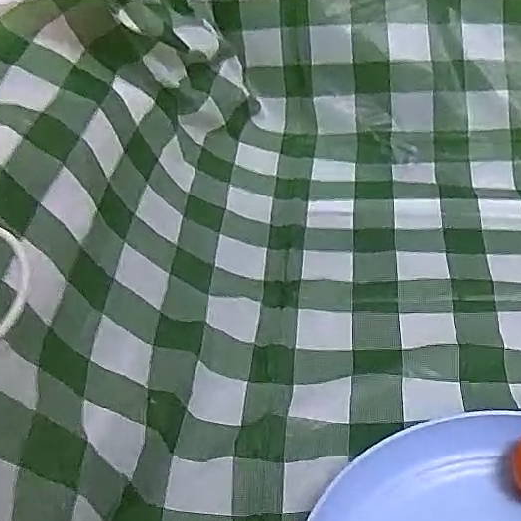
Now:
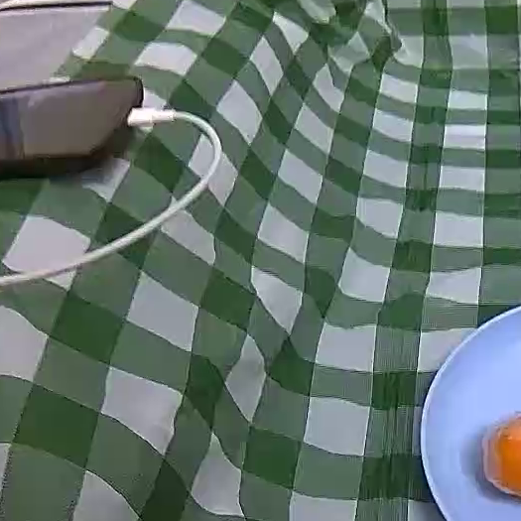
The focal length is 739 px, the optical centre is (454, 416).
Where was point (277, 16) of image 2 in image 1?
[118, 82]
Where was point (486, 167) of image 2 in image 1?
[355, 250]
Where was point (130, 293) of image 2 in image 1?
out of view
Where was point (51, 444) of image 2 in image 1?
out of view
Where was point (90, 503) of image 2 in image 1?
out of view
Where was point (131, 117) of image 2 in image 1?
out of view
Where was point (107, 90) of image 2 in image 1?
out of view
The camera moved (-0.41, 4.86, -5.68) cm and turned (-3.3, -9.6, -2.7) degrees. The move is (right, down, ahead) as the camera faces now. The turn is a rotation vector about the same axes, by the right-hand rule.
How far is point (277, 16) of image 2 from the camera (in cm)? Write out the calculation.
In image 1: (118, 82)
Lens distortion: too large to triangulate
Estimated depth ≈ 46.3 cm
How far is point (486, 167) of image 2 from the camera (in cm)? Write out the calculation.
In image 1: (355, 250)
Lens distortion: too large to triangulate
Estimated depth ≈ 53.3 cm
